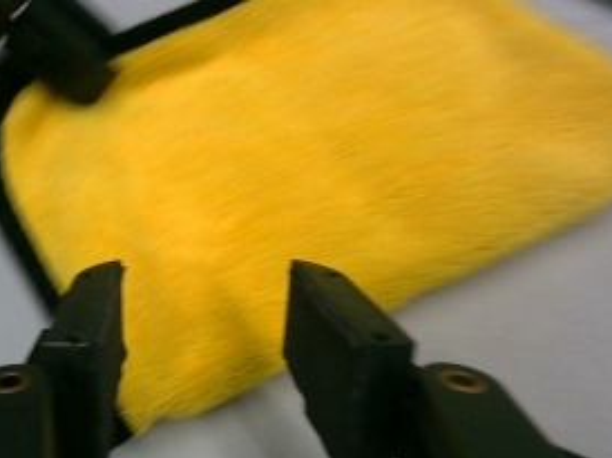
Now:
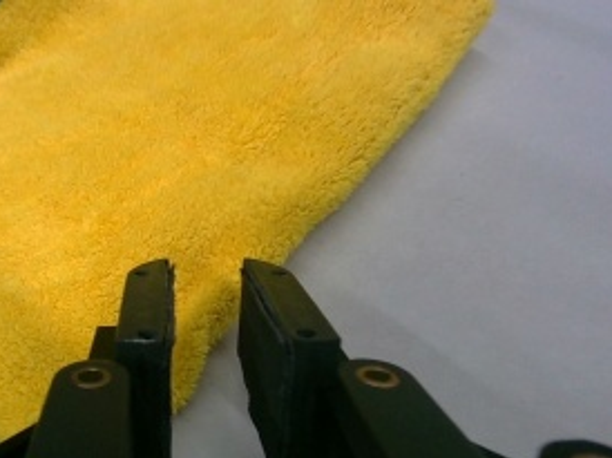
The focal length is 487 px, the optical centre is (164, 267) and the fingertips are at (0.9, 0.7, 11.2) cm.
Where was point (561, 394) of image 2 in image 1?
out of view
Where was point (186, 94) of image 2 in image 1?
[350, 139]
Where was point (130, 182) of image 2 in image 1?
[276, 199]
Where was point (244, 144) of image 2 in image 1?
[385, 198]
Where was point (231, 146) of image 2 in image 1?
[372, 196]
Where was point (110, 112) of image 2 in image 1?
[278, 134]
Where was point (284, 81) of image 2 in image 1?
[446, 155]
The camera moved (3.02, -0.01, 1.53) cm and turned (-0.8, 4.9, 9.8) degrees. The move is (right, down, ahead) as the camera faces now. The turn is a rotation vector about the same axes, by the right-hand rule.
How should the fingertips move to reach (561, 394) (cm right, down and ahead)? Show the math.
In image 1: out of view, so can't triangulate
Depth ~ 10.8 cm
Right of the camera = (x - centre x) * depth / focal length = (561 - 164) * 10.8 / 487 = 8.8 cm
Down from the camera = (y - centre y) * depth / focal length = (394 - 267) * 10.8 / 487 = 2.8 cm
Offset = (right, down, depth) - fingertips = (8.8, 2.8, 10.8) - (0.9, 0.7, 11.2) = (7.9, 2.1, -0.4) cm
If I closed now, would that point be between the fingertips? no
